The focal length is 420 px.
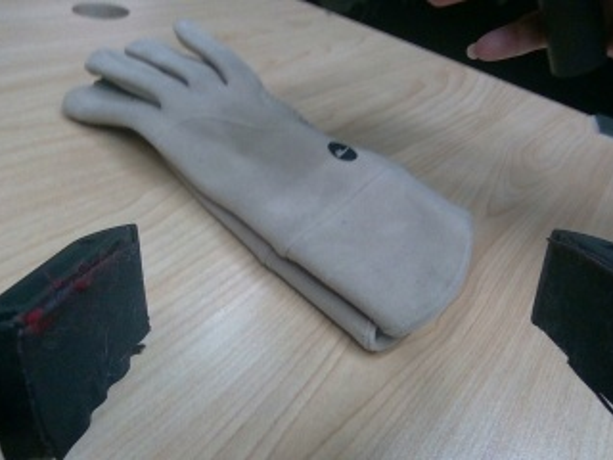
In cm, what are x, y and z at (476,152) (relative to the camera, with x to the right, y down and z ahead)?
(11.9, -5.5, 29.2)

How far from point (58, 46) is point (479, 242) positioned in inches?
12.91

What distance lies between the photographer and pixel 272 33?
413 mm

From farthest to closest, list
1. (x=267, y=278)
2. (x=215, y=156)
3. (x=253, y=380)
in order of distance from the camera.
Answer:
1. (x=215, y=156)
2. (x=267, y=278)
3. (x=253, y=380)

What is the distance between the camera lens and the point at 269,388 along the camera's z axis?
0.138 m

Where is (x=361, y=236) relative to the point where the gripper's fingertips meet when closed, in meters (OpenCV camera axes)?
(0.014, -0.004, 0.063)

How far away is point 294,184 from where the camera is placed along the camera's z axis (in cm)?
18.9

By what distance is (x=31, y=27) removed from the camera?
1.081ft

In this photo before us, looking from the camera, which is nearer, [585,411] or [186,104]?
[585,411]

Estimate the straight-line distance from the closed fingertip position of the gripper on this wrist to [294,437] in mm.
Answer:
61

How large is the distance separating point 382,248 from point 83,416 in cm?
12.8

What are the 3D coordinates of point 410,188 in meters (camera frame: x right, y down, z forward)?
(0.049, -0.019, 0.194)

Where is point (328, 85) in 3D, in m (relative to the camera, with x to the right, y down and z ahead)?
(0.018, -0.118, 0.337)

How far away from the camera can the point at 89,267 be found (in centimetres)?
7.1

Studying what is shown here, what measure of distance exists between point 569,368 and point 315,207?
0.121 m

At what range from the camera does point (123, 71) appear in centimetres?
22.2

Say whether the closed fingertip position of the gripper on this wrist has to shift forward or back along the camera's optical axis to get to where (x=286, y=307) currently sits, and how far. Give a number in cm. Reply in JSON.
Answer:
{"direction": "forward", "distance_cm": 5.1}

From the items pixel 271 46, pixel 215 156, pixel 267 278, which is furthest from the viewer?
pixel 271 46

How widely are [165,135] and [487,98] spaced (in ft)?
0.974

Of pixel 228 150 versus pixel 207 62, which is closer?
pixel 228 150

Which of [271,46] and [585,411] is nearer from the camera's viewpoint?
[585,411]

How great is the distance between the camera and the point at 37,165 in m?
0.202

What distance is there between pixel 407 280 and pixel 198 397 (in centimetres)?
8.9

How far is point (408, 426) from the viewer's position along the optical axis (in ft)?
0.448

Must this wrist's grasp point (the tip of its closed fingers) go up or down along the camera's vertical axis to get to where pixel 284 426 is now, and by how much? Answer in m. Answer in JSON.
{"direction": "down", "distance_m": 0.055}

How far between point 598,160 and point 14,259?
1.236ft

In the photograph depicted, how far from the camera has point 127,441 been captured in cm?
11.8
